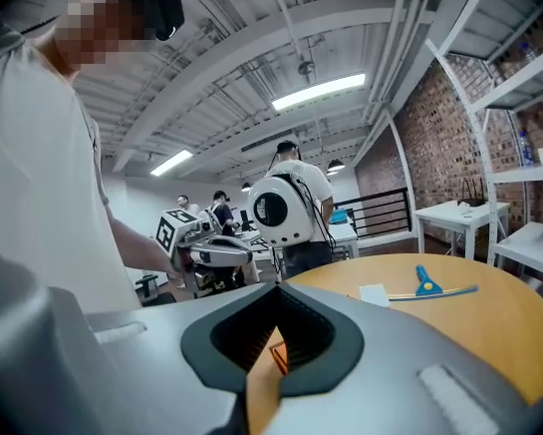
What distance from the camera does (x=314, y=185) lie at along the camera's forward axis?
0.985 metres

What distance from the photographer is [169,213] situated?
0.283 meters

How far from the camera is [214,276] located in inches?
10.45

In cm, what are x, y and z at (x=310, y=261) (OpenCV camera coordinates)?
(25.4, 29.4, 95.1)

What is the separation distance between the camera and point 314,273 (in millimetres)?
699

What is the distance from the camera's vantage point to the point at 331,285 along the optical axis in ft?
1.785

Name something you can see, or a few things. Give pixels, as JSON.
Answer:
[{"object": "tissue", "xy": [373, 295]}, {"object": "orange box", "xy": [280, 355]}]

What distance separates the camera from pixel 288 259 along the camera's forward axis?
1.011m

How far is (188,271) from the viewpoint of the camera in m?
0.267

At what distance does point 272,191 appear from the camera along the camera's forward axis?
29.95 inches

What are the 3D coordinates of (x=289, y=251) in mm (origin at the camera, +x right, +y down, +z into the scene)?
(120, 234, 1001)
